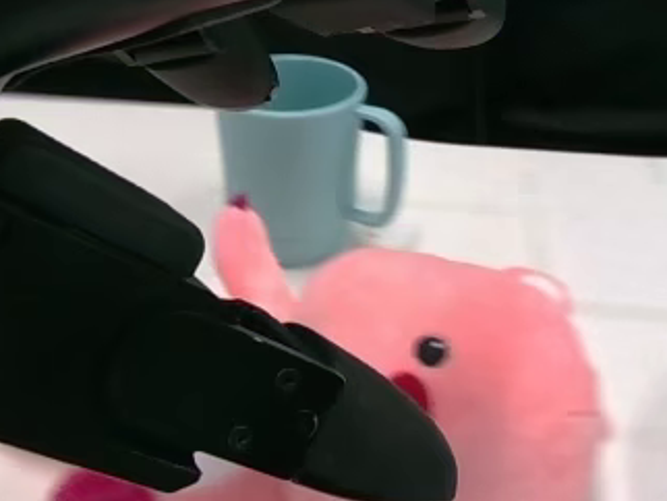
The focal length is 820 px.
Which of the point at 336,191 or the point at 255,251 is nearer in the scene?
the point at 255,251

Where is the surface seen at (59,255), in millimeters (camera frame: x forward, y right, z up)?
(93, -31, 0)

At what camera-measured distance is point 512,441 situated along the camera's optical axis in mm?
252

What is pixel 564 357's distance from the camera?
271 mm

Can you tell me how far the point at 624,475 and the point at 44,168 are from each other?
30.9 cm

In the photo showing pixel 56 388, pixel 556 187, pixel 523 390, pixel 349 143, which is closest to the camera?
pixel 56 388

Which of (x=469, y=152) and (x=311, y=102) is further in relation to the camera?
(x=469, y=152)

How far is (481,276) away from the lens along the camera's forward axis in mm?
282

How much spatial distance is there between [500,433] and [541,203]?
0.29 meters

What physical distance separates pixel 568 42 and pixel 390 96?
208 mm

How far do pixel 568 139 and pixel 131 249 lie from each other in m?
0.82

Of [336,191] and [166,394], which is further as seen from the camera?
[336,191]

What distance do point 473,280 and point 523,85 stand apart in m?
0.62

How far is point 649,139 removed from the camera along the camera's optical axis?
0.85 meters

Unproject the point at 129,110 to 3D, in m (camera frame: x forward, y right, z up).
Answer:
(0.608, -0.152, 0.105)

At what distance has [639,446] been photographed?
35.5 centimetres

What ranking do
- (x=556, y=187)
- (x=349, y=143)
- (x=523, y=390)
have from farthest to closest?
(x=556, y=187)
(x=349, y=143)
(x=523, y=390)

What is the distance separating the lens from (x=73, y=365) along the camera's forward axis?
9.5 cm

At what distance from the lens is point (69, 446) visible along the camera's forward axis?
0.10m

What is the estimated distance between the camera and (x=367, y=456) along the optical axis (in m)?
0.11

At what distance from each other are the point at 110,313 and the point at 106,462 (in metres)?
0.02

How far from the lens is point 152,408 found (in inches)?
3.95

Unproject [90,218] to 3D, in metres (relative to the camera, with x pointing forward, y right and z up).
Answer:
(0.098, -0.029, 0.004)
